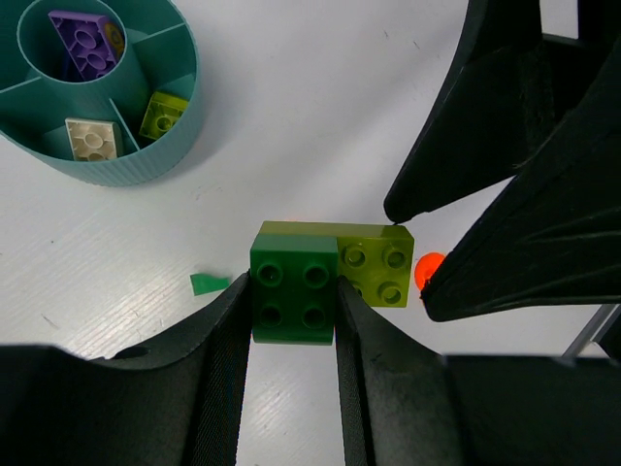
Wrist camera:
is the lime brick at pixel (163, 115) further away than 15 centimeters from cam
Yes
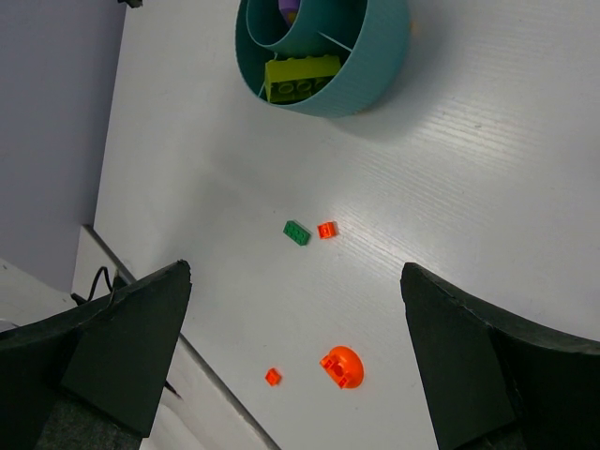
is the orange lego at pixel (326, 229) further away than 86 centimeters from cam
No
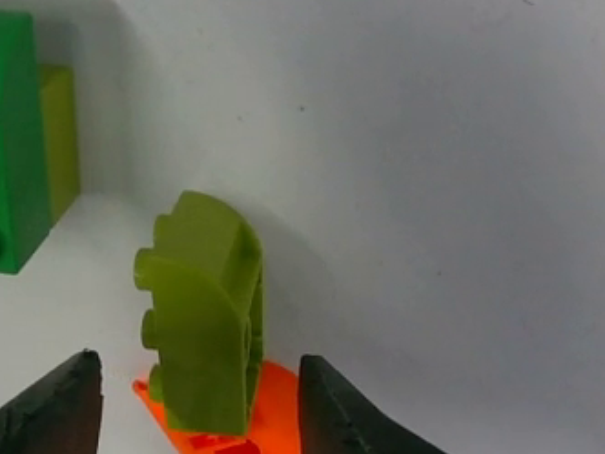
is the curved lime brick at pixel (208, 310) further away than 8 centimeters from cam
Yes
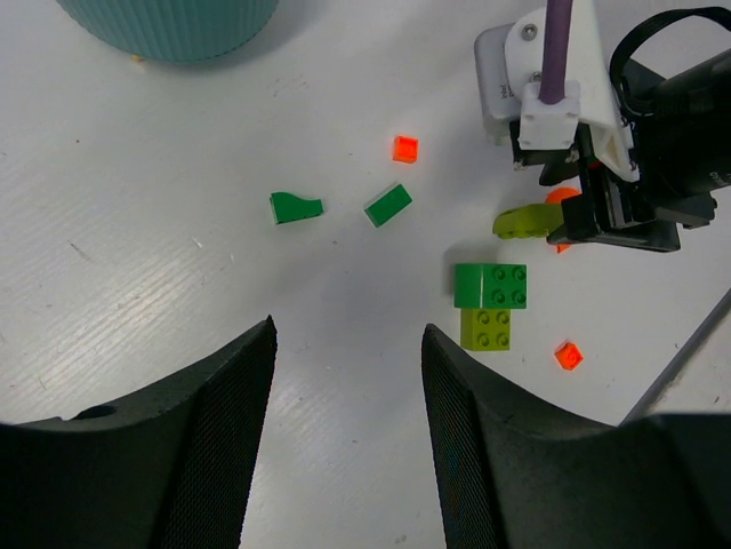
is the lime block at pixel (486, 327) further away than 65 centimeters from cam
No
